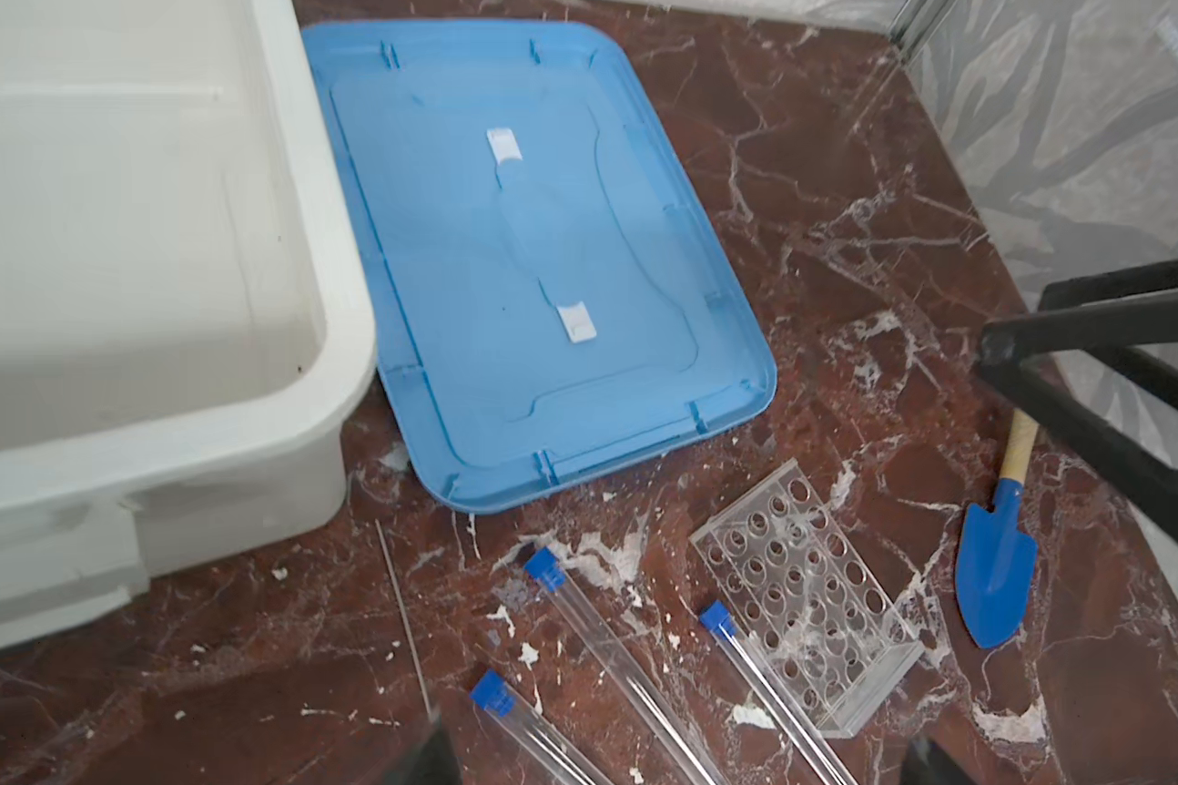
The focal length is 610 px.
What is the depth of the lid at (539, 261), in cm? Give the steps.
Actual span ~ 33.9 cm
Edge pixels: (455, 20), (612, 470)
Span in the image = sqrt((612 - 455)**2 + (470 - 20)**2) = 477 px
Depth = focal length * actual span / span in the image = 610 * 33.9 / 477 = 43.4 cm
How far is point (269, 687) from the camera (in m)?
0.284
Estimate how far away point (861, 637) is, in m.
0.393
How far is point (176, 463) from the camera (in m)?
0.154
